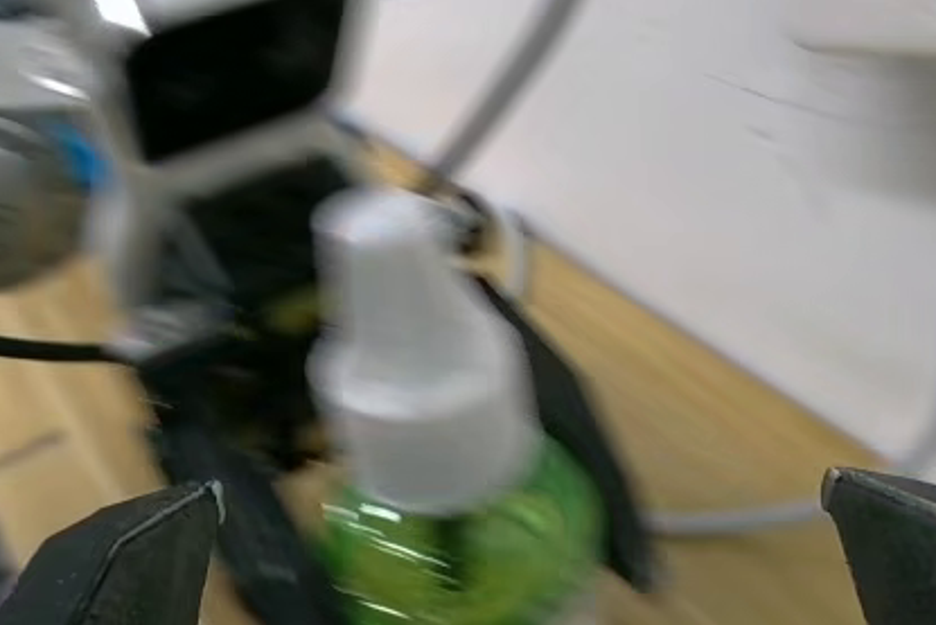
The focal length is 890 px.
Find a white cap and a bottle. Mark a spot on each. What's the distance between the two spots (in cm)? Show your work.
White cap: pixel (418, 366), depth ≈ 12.2 cm
Bottle: pixel (463, 520), depth ≈ 13.9 cm
Gap in the image plane ≈ 2.4 cm
Depth gap = 13.9 − 12.2 = 1.7 cm
Distance = √(gap in the image plane² + depth gap²) = √(2.4² + 1.7²) = 2.9 cm
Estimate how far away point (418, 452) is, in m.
0.127
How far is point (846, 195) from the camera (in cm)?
32.4
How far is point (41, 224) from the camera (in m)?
0.236
